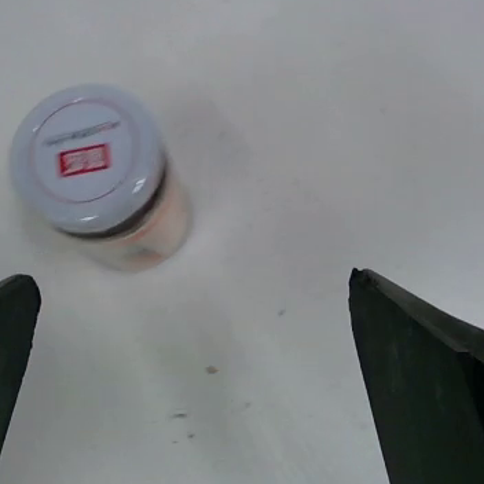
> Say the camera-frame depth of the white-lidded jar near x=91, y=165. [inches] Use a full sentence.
Along the camera's viewing axis, the white-lidded jar near x=91, y=165 is 8.5 inches out.
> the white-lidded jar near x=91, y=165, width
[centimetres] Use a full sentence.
The white-lidded jar near x=91, y=165 is roughly 5.6 centimetres across.
